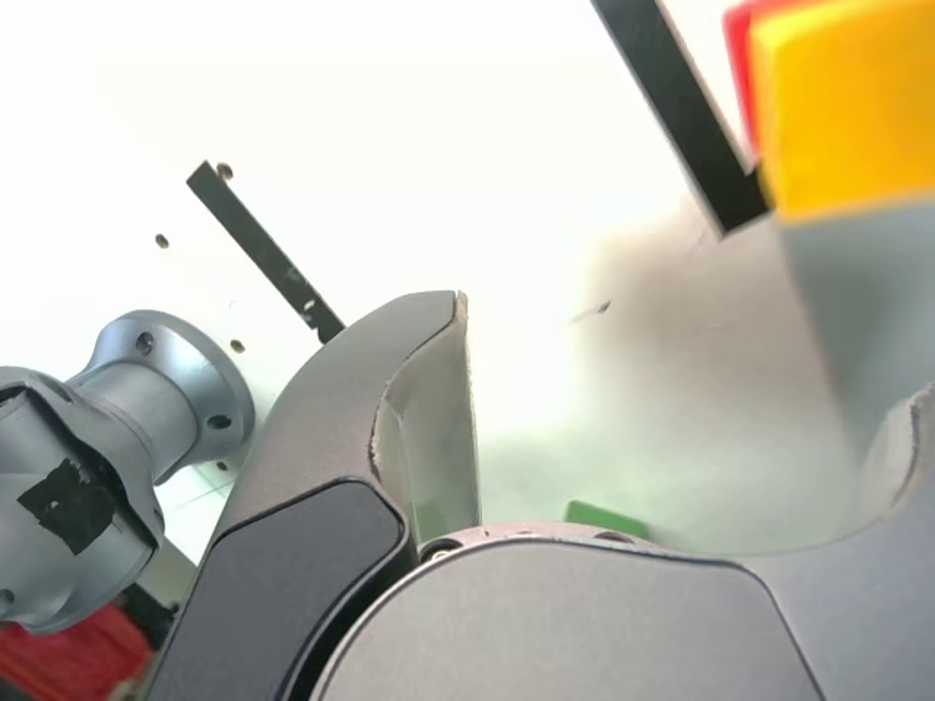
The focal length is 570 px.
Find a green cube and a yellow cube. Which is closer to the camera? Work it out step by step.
Green cube: pixel (601, 514), depth ≈ 29.8 cm
Yellow cube: pixel (856, 97), depth ≈ 11.3 cm
Comparison: 11.3 < 29.8
Closer: yellow cube
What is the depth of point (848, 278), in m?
0.203
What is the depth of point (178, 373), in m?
0.321
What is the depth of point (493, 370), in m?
0.274
